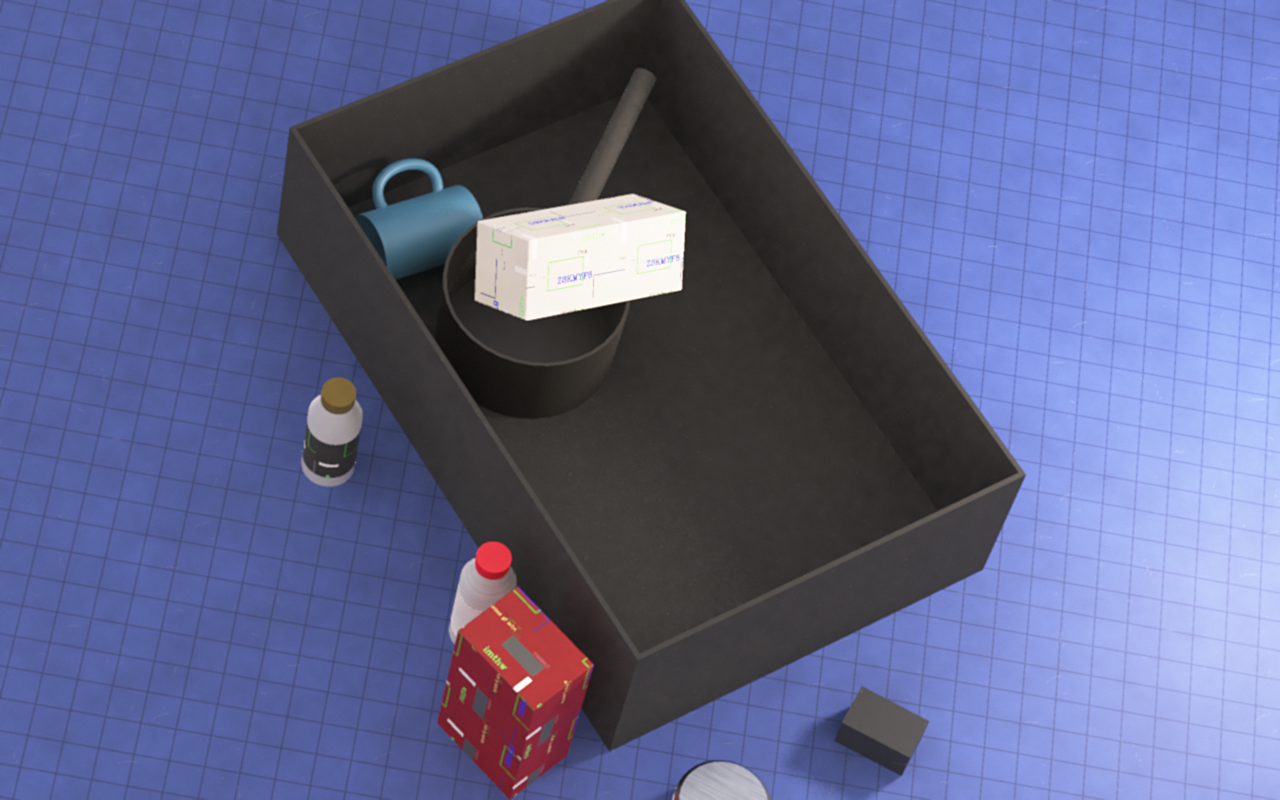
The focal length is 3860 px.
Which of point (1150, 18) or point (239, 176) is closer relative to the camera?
point (239, 176)

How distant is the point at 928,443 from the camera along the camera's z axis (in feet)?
11.429

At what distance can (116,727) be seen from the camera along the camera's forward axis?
129.45 inches

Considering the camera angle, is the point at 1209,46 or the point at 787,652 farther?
the point at 1209,46

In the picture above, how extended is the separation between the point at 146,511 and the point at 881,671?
665 millimetres

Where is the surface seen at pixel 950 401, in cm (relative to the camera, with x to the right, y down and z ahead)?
(27.5, 0.1, 341.5)

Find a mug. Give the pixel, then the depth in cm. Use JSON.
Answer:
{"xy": [417, 222], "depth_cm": 351.4}

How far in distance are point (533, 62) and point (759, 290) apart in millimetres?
301

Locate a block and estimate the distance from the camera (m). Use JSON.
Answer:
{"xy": [881, 731], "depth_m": 3.353}

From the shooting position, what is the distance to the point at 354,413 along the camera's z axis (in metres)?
3.370

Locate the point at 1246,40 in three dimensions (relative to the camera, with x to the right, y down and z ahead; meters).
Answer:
(0.608, -0.360, 3.870)

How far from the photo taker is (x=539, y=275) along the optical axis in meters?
3.329

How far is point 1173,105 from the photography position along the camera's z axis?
3812mm

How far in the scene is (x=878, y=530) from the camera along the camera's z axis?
11.482 feet

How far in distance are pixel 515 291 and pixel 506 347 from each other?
0.209 metres

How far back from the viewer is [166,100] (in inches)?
143.21

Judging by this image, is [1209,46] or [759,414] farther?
[1209,46]

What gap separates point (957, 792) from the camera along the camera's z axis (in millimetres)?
3374

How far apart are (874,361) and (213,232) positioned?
621mm
